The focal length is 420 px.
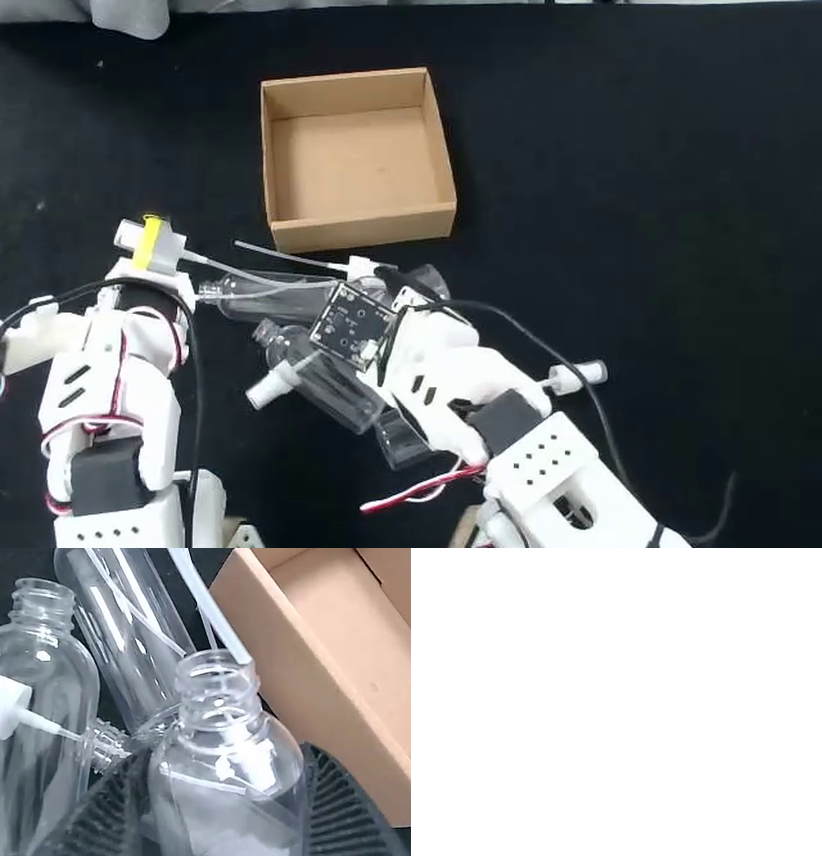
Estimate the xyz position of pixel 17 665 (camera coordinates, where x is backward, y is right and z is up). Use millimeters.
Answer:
(-134, -59, 11)

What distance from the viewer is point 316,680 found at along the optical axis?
18.8cm

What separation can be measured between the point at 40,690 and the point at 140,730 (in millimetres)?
49

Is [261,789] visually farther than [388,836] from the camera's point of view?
Yes

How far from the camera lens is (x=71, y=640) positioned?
0.471ft

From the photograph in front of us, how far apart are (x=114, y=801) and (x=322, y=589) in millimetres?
215

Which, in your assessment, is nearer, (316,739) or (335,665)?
(335,665)

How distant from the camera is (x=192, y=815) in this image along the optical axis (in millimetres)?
119

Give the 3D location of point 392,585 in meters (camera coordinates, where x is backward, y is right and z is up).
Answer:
(-0.289, 0.131, 0.082)

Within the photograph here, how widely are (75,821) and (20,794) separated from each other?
0.150 ft

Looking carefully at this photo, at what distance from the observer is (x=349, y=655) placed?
0.261 meters

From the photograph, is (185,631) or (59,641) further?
(185,631)

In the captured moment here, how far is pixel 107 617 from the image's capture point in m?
0.182

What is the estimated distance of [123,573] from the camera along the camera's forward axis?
0.182 meters

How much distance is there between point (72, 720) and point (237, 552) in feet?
0.334

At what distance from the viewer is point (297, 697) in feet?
0.666

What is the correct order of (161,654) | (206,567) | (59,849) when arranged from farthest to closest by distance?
1. (206,567)
2. (161,654)
3. (59,849)

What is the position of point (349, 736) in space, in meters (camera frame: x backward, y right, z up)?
(-0.191, 0.067, -0.016)

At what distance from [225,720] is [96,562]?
0.104m

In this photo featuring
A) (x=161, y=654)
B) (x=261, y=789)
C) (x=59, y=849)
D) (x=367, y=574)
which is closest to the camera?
(x=59, y=849)

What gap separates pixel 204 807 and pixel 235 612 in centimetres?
11.4

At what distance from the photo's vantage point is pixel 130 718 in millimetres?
181

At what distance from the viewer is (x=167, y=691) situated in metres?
0.176
